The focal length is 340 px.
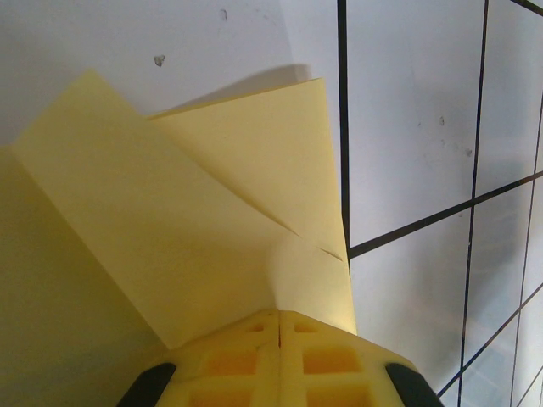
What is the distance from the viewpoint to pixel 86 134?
61 mm

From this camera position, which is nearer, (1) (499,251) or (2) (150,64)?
(2) (150,64)

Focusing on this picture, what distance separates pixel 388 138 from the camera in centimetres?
11.8

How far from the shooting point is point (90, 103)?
60 mm

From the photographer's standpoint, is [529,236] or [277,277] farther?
[529,236]

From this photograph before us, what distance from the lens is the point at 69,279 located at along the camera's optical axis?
0.062m

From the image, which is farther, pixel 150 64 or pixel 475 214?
pixel 475 214

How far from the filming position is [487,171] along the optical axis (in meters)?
0.177

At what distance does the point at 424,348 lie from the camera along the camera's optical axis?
159mm

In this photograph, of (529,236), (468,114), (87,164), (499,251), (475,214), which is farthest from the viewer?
(529,236)

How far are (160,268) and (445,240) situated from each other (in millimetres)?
136

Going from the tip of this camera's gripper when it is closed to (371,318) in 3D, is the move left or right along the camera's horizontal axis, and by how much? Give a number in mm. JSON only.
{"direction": "right", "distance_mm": 37}

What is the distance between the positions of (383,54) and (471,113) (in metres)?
0.074

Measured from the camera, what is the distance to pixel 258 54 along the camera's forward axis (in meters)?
0.081

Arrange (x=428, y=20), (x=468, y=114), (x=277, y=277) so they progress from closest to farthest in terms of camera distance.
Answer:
(x=277, y=277), (x=428, y=20), (x=468, y=114)

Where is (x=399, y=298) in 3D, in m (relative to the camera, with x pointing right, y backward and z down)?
(0.053, -0.137, 0.038)

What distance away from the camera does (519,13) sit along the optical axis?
6.88 inches

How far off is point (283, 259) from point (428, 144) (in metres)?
0.084

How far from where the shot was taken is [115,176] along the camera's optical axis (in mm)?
64

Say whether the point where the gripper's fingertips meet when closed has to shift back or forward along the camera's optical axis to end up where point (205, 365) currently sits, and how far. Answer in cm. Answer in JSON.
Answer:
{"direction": "back", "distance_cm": 2.7}

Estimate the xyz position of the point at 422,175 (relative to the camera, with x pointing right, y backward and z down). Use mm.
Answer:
(62, -135, -12)

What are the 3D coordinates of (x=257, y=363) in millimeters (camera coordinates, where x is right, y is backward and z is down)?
(-2, -65, 31)

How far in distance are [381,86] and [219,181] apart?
6.8 centimetres

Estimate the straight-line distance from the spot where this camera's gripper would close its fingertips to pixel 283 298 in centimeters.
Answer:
0.8

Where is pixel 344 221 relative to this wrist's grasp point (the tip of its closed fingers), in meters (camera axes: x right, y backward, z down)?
(0.023, -0.015, -0.029)

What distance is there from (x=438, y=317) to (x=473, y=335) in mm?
55

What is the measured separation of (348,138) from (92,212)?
0.245ft
